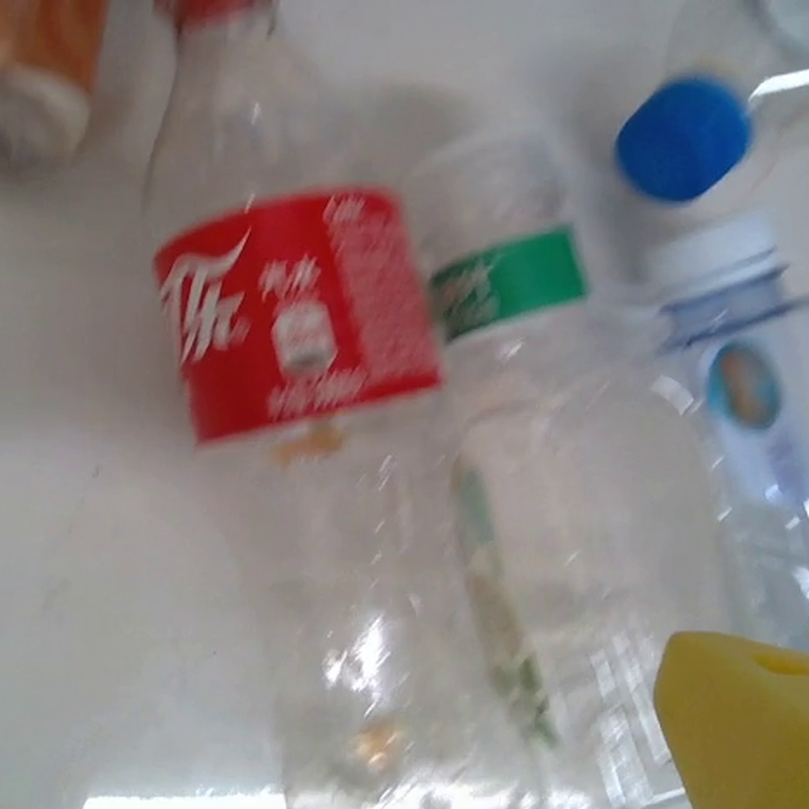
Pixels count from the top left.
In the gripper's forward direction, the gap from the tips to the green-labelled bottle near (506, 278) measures 9.4 centimeters.
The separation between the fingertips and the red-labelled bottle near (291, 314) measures 7.0 centimeters.
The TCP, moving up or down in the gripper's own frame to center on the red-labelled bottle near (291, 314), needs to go 3.1 centimeters up.
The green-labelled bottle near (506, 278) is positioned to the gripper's right.
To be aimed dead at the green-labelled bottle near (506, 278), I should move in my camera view up.
